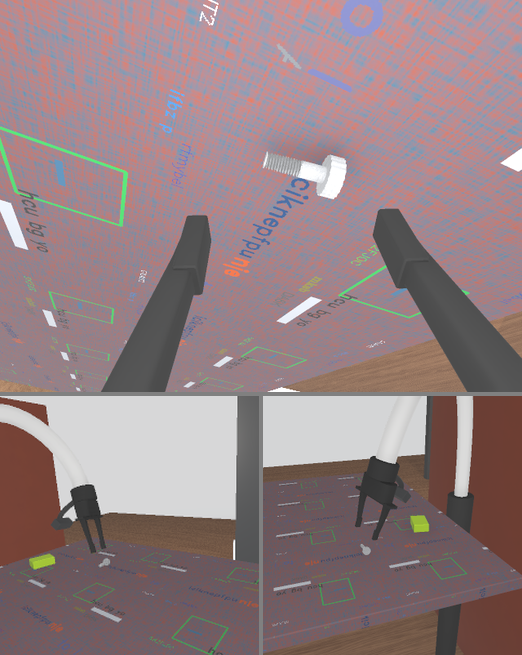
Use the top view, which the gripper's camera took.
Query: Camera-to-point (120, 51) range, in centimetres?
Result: About 12.3 cm from the camera.
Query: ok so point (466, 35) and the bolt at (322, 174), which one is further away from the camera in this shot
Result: the bolt at (322, 174)
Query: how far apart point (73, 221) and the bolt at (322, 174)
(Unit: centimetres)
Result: That's roughly 18.3 cm.
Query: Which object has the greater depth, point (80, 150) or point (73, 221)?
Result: Point (73, 221) sits farther back.
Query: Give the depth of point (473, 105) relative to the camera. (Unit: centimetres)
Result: It's about 12.0 cm away.
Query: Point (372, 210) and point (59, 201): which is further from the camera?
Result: The more distant is point (59, 201).
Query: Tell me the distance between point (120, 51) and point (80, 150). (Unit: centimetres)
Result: About 6.9 cm, straight-line.
